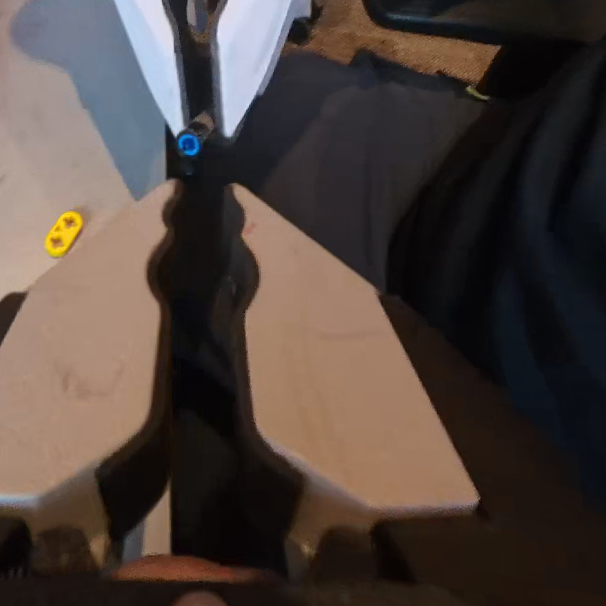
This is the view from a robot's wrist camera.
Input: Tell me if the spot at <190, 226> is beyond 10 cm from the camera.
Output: yes
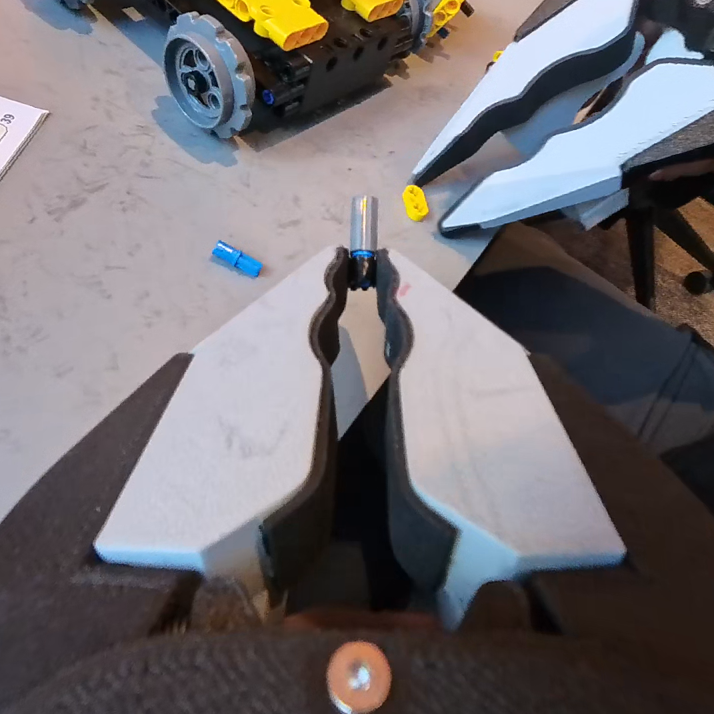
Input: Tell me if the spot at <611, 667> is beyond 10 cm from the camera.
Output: no
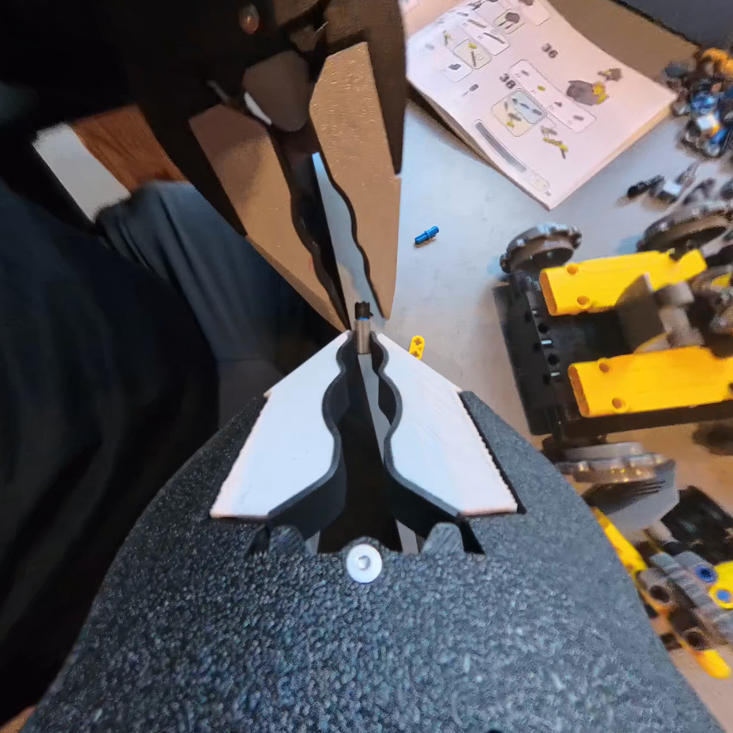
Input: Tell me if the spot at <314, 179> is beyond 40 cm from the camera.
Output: no
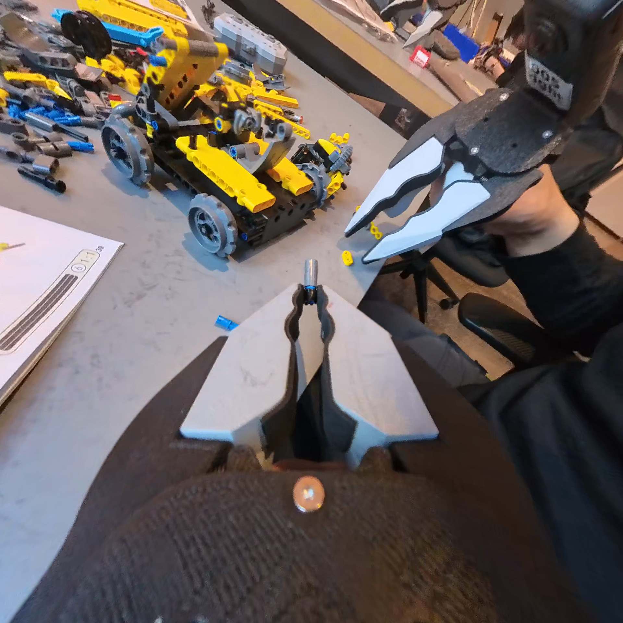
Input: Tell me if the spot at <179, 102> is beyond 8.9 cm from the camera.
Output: yes
